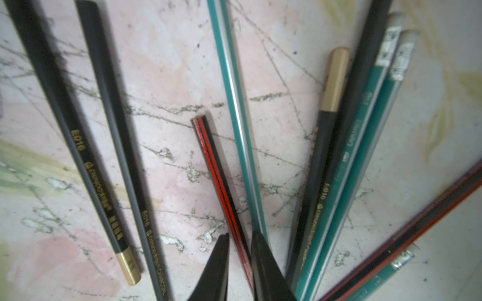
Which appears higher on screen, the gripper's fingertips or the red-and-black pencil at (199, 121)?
The red-and-black pencil at (199, 121).
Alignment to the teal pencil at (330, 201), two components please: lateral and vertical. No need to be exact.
5 centimetres right, then 2 centimetres up.
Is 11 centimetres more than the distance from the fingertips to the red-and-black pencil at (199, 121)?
Yes.
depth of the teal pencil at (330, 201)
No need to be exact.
9 centimetres.
